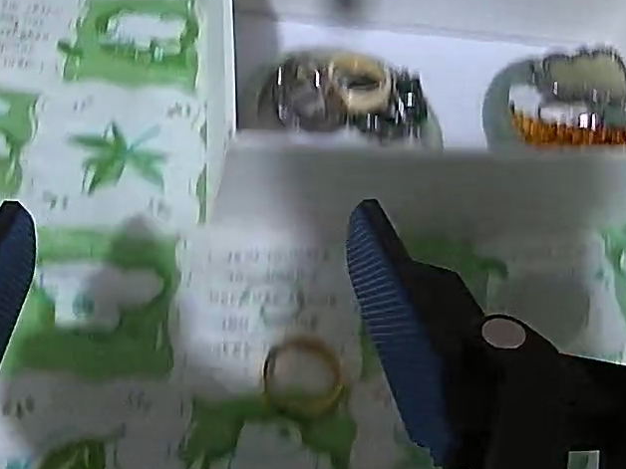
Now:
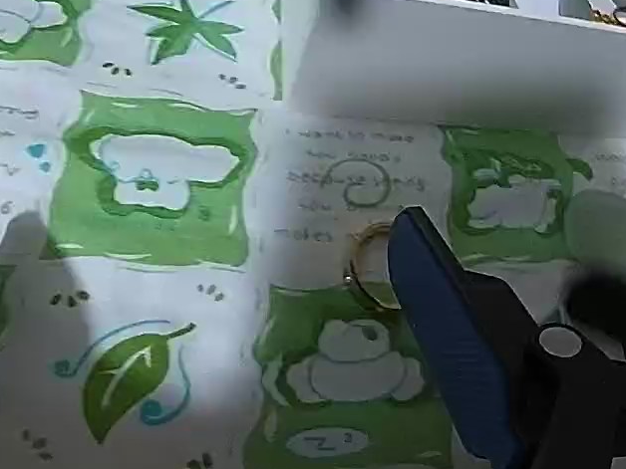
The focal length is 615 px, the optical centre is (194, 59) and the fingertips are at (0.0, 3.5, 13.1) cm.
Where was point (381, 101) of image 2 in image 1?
[296, 225]
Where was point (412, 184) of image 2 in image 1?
[324, 301]
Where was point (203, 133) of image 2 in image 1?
[133, 259]
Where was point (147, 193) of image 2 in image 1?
[82, 316]
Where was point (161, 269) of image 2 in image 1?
[97, 382]
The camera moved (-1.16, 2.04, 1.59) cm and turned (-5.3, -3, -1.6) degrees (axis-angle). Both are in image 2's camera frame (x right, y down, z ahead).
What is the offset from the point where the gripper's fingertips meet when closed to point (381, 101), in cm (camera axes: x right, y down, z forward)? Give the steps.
In image 1: (296, 225)
Lens distortion: small
Corrected for the turn = (296, 225) rotated by (5.3, 3, 1.6) degrees = (323, 170)
Disparity in y = 170 - 101 = 69 px
Pixels from centre = 170 - 59 = 111 px
Depth = (focal length * move down - pixels from centre * move ahead) / disparity = (615 * 2.04 - 111 * 1.59) / 69 = (1254.6 - 176.49) / 69 = 1078.11 / 69 = 15.6 cm
Right of the camera ≈ 4.9 cm
Down from the camera ≈ 1.1 cm
Offset = (right, down, depth) - fingertips = (4.9, 1.1, 15.6) - (0.0, 3.5, 13.1) = (4.9, -2.4, 2.5) cm
Between the fingers? no
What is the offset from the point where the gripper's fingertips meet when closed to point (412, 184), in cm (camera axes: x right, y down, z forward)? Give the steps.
In image 1: (324, 301)
Lens distortion: large, but it mostly cancels out here
Corrected for the turn = (324, 301) rotated by (5.3, 3, 1.6) degrees = (347, 244)
Disparity in x = 347 - 412 = -65 px
Pixels from centre = 347 - 194 = 153 px
Depth = (focal length * move right - pixels from centre * move ahead) / disparity = (615 * (-1.16) - 153 * 1.59) / (-65) = (-713.4 - 243.27) / (-65) = -956.67 / (-65) = 14.7 cm
Right of the camera ≈ 5.5 cm
Down from the camera ≈ 3.2 cm
Offset = (right, down, depth) - fingertips = (5.5, 3.2, 14.7) - (0.0, 3.5, 13.1) = (5.5, -0.3, 1.6) cm
Between the fingers? no
